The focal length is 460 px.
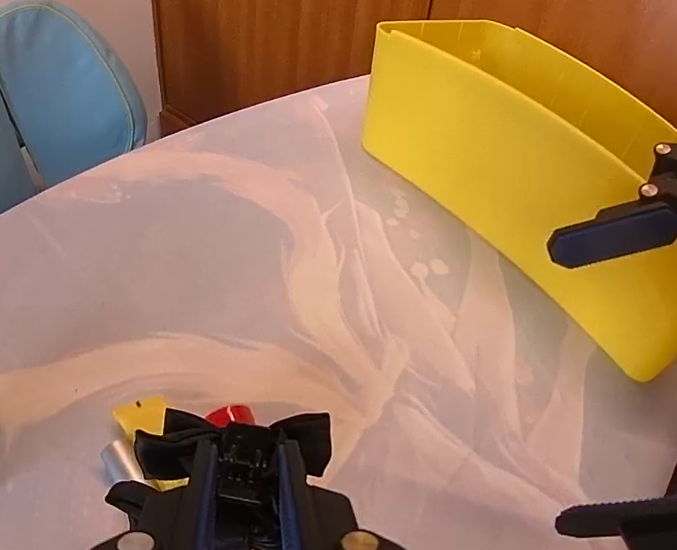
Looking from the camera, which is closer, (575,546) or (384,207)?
(575,546)

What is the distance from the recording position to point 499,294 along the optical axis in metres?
0.321

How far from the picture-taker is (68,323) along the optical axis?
0.803 ft

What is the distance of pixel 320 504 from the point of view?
3.51 inches

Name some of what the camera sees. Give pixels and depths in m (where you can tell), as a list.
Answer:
- table [175,271]: 0.286 m
- yellow bin [536,174]: 0.294 m
- black bow hair clip [307,441]

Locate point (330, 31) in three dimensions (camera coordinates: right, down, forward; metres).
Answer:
(0.005, -0.405, 0.695)

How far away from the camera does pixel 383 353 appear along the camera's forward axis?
0.269 meters

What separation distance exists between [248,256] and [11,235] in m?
0.187

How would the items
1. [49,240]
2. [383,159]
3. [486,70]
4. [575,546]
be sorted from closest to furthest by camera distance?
[575,546] < [49,240] < [383,159] < [486,70]

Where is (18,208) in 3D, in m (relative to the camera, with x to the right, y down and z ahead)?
(-0.254, -0.064, 0.307)

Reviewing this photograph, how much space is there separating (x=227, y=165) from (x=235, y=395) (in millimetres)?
212

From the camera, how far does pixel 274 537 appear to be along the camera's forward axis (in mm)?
111

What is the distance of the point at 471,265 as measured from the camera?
336mm

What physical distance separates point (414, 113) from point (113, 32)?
955 millimetres

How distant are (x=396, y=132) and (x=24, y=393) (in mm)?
336

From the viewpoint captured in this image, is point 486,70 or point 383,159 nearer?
point 383,159

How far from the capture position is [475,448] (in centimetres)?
23.6

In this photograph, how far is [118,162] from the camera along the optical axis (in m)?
0.360
